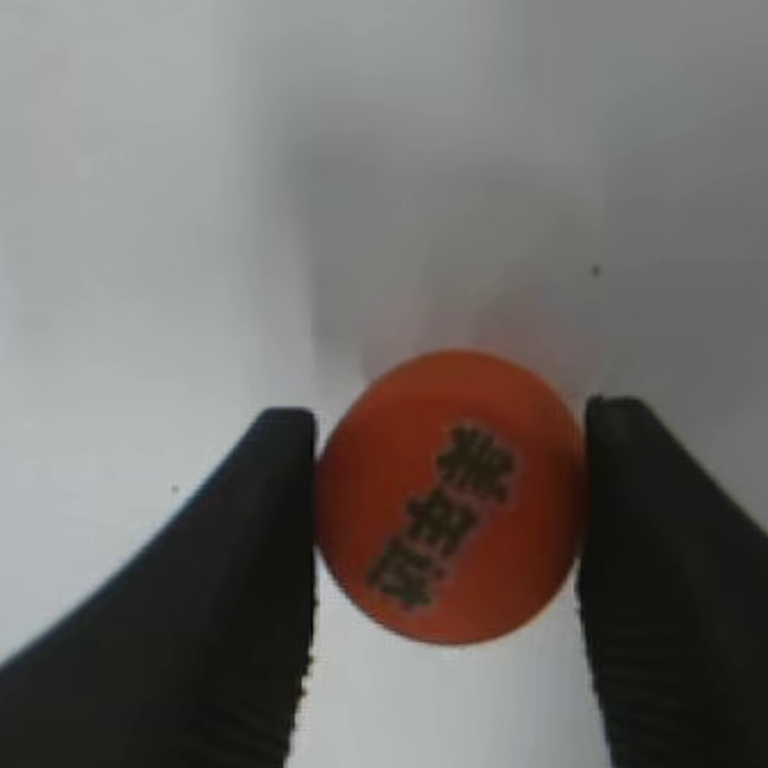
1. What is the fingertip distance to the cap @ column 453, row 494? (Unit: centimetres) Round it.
1
